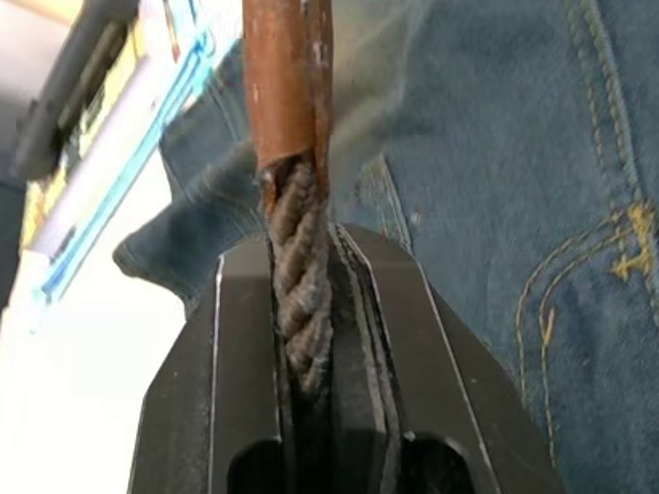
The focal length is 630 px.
Q1. How far from the camera would you say point [106, 151] is? [mm] Roughly is fine.
A1. around 532mm

Q2. Out of point [230, 164] and point [274, 265], which one is the farther away?
A2. point [230, 164]

Q3. Which one is less deep in the scene, point [326, 121] or point [241, 217]?
A3. point [326, 121]

Q4. Measure point [318, 265] to point [241, 217], straight line. [mm] Roughly is fine.
A4. around 264mm

Q5. how far between point [326, 121] and point [106, 151]
[mm] Roughly is fine.
A5. around 512mm

Q6. What is the depth value of point [427, 390]? [mm] Roughly is fine.
A6. around 62mm

Q7. Compute the depth of point [318, 265] in camera coordinates. [mm] Roughly is fine.
A7. around 66mm

